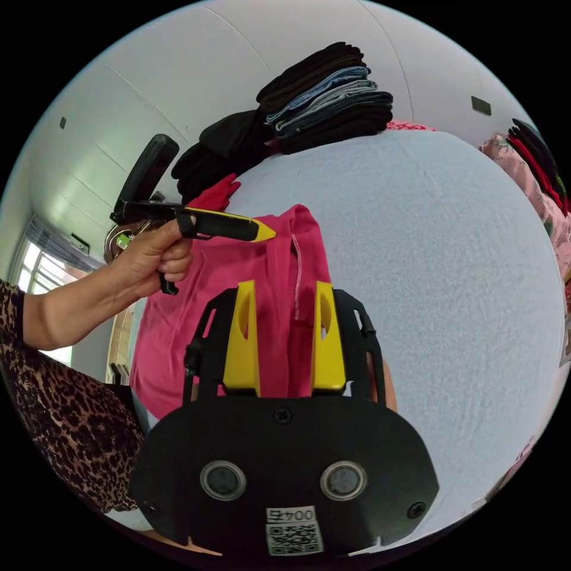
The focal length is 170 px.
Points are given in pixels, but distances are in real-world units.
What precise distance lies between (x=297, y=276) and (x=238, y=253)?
14.7 cm

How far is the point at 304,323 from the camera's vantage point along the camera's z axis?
209 mm

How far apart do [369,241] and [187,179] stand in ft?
2.23

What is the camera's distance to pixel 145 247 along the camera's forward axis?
14.6 cm

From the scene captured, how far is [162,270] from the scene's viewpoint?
6.90 inches

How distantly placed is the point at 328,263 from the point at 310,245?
3.9cm

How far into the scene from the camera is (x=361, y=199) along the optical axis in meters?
0.26

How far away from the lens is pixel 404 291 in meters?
0.17

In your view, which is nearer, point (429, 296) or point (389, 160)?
point (429, 296)

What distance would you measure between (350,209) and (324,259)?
0.12m

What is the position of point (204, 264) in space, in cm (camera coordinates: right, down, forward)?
(-18.4, -6.3, 35.1)

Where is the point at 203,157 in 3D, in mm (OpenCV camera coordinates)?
(-300, -499, 451)

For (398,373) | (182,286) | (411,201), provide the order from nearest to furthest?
(398,373)
(411,201)
(182,286)

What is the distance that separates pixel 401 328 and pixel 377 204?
0.691 ft

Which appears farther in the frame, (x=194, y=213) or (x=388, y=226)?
(x=388, y=226)

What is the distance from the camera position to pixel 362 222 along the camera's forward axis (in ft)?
0.78

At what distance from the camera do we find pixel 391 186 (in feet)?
0.78

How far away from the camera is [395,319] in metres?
0.17

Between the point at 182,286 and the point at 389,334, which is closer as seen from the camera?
the point at 389,334

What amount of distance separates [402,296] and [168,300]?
0.49 meters

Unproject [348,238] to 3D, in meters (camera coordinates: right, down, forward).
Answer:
(0.101, -0.083, 0.237)

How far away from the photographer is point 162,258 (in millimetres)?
167

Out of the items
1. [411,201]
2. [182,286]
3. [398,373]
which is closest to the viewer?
[398,373]
